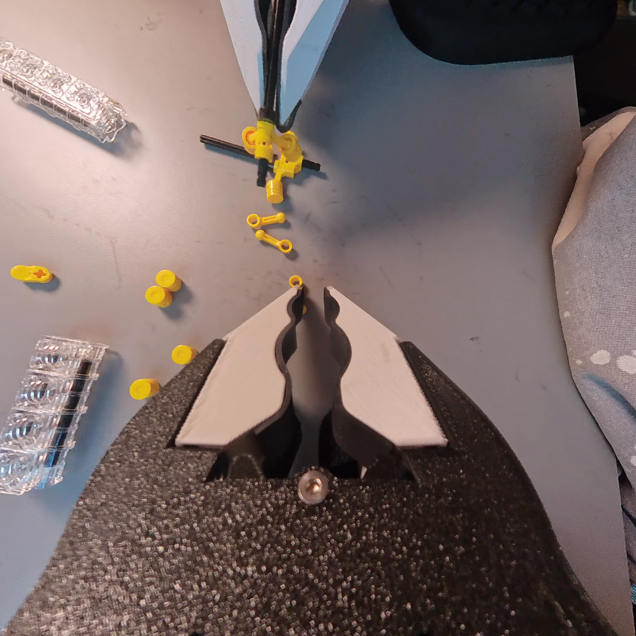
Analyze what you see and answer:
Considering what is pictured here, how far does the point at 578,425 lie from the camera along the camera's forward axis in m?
0.163

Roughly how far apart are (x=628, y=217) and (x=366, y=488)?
0.206m

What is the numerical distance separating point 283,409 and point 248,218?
0.406 ft

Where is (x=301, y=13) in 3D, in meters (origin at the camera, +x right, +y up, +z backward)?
(-0.007, 0.118, -0.104)

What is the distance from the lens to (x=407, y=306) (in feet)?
0.541

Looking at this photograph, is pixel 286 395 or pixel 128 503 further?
pixel 286 395

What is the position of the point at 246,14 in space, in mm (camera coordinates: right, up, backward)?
(-28, 120, -105)

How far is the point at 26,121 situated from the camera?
15.6 centimetres

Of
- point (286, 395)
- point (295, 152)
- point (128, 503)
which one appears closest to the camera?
point (128, 503)

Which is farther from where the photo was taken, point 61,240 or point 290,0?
point 61,240

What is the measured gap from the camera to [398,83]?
192mm

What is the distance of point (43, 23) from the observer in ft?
0.550

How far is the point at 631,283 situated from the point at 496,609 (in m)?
0.187

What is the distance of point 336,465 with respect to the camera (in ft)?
0.472

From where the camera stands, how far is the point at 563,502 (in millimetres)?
154

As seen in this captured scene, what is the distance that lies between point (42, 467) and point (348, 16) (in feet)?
1.086

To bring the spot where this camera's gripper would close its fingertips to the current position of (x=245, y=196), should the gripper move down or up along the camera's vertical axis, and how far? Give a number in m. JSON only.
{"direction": "up", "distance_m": 0.061}

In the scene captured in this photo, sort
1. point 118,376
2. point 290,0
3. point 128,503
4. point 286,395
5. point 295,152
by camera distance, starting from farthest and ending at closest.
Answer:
1. point 295,152
2. point 118,376
3. point 290,0
4. point 286,395
5. point 128,503

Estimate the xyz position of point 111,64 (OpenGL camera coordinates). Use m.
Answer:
(-0.130, 0.160, -0.169)

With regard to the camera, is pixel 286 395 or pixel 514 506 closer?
pixel 514 506

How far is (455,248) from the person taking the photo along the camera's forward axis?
17.5 cm

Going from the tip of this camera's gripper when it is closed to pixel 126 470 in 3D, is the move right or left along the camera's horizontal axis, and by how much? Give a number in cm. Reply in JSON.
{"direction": "left", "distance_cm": 4.2}

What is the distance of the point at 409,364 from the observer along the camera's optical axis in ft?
0.285

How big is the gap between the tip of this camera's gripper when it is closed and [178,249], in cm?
8.5

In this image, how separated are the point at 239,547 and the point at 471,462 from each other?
0.050 m

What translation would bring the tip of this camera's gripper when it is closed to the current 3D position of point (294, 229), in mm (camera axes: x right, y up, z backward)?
(-14, 40, -12)

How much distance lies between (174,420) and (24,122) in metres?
0.213
